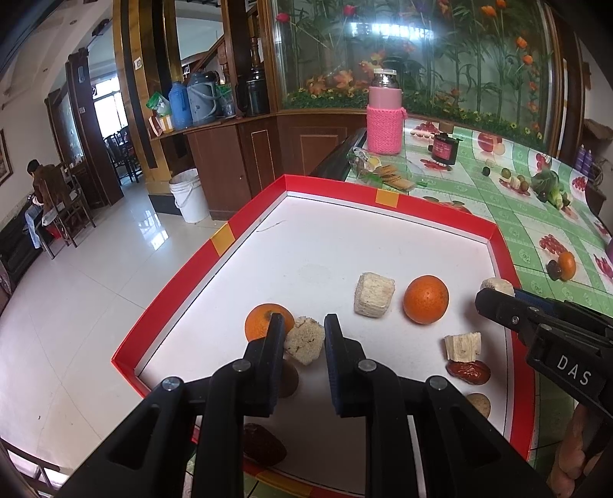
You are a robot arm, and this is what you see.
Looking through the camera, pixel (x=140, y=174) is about 304.4 centimeters away.
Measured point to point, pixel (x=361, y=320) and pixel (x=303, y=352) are 5.5 centimeters apart.
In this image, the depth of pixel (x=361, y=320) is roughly 15.5 centimeters.
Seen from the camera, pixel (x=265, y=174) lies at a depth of 142.9 centimeters.
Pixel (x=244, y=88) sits 109.0 centimeters from the camera.
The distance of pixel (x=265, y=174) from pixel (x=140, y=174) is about 307.6 centimeters.
